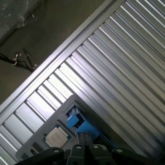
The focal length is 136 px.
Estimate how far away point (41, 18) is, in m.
1.188
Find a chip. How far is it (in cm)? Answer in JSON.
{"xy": [55, 137], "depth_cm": 30.9}
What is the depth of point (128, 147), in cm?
32.4
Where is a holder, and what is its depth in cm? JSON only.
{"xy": [67, 105], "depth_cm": 32.7}
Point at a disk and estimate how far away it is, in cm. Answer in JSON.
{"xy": [81, 126], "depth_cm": 17.2}
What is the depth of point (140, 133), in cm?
32.7
